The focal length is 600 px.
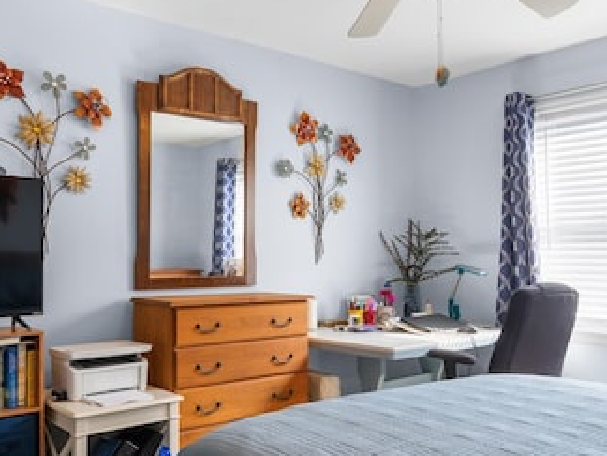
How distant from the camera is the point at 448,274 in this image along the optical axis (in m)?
4.10

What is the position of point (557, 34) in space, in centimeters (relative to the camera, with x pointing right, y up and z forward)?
(139, 105, 341)

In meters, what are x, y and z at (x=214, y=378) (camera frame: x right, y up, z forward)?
(-0.42, -0.70, 2.72)

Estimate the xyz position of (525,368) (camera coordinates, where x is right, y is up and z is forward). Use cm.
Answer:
(102, -65, 270)

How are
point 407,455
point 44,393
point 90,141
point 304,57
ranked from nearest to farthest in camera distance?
point 407,455, point 44,393, point 90,141, point 304,57

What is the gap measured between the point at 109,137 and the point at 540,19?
7.41 feet

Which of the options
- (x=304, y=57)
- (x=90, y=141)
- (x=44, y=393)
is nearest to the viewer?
(x=44, y=393)

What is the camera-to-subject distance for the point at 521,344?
2.66 meters

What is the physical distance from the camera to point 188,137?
3160 mm

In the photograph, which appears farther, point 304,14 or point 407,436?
point 304,14

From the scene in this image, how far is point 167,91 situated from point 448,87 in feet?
6.58

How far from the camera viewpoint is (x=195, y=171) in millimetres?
3188

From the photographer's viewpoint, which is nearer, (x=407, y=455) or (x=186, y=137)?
(x=407, y=455)

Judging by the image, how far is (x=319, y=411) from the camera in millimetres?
1566

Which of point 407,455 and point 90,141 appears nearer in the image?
point 407,455

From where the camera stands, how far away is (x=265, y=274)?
3466 mm

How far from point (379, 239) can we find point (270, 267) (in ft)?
3.16

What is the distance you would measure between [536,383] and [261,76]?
91.1 inches

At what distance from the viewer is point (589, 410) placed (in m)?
1.61

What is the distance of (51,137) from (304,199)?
4.95 ft

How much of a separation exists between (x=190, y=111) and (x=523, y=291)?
1864mm

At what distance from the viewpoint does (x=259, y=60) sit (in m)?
3.51

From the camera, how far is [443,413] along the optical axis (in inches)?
62.1
